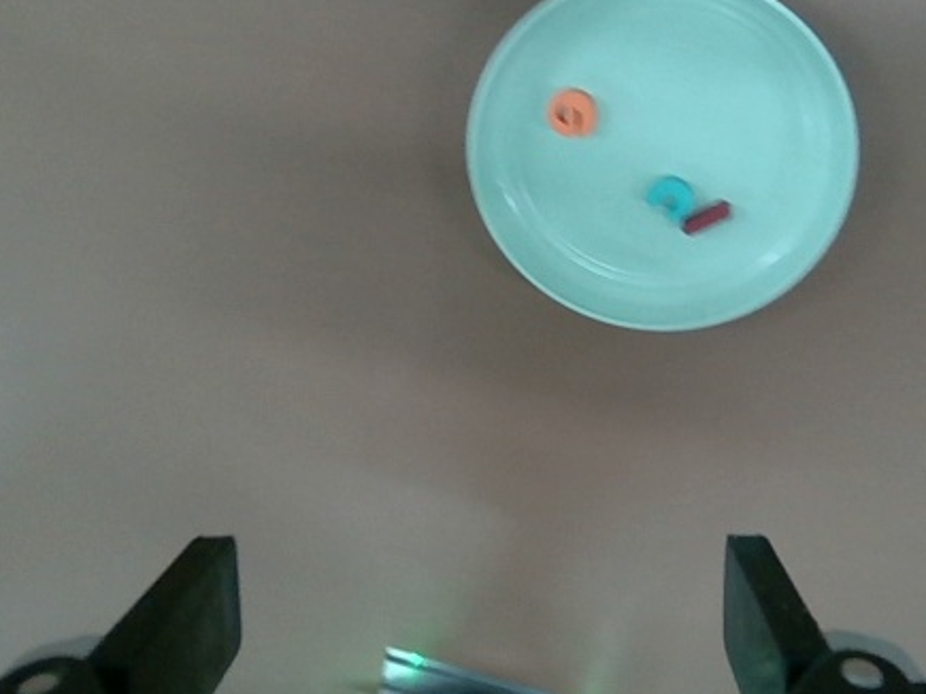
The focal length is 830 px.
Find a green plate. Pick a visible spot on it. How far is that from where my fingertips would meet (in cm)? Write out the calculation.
Where the fingertips would meet: pixel (484, 553), depth ~ 16.4 cm
Green plate: pixel (716, 92), depth ~ 42.4 cm
Forward = object depth - fingertip depth = 42.4 - 16.4 = 26.0 cm
Right of the fingertips ~ 10.3 cm
Down from the fingertips ~ -13.9 cm
Total distance = sqrt(forward**2 + right**2 + down**2) = sqrt(26.0**2 + 10.3**2 + (-13.9)**2) = 31.2 cm
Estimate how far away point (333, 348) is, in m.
0.541
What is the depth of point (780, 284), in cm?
44.5
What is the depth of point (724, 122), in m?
0.430
